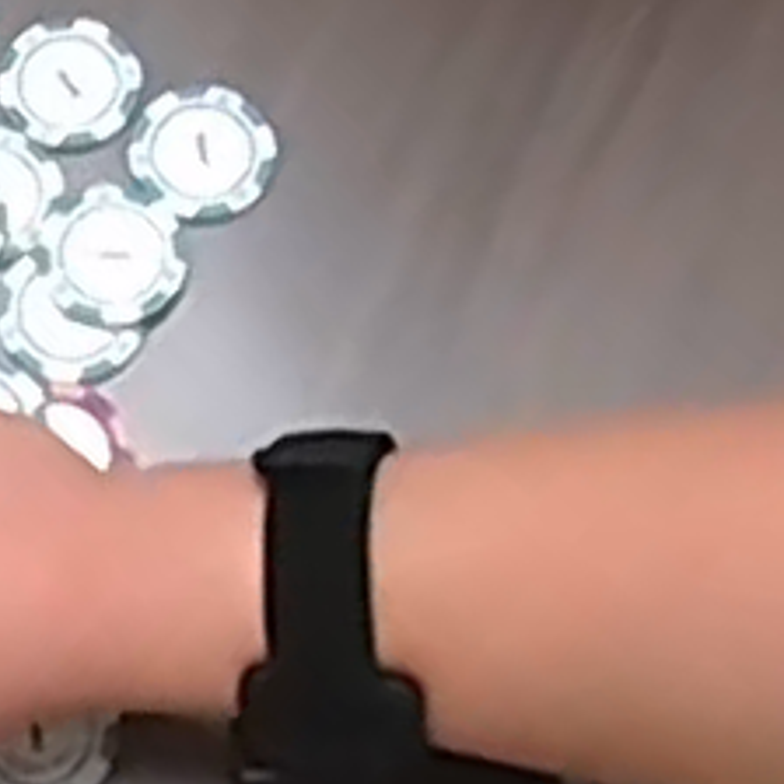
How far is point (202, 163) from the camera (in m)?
0.562
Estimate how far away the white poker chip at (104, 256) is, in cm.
54.9
